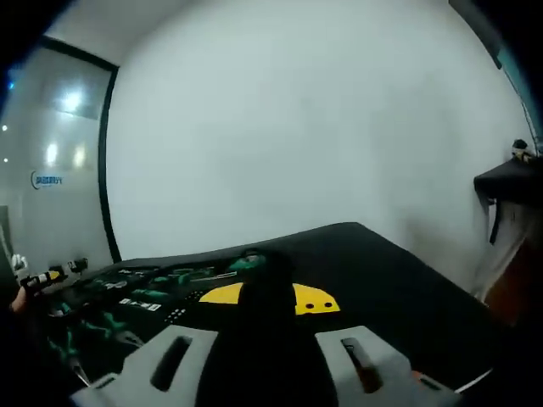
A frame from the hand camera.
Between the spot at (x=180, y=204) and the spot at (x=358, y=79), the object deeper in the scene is the spot at (x=180, y=204).
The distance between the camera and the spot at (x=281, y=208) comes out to 58.1 cm.
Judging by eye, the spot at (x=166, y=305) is 17.0 cm from the camera.
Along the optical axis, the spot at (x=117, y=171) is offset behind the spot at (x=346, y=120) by 23.7 cm.
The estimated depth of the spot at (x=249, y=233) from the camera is 61.0 cm.
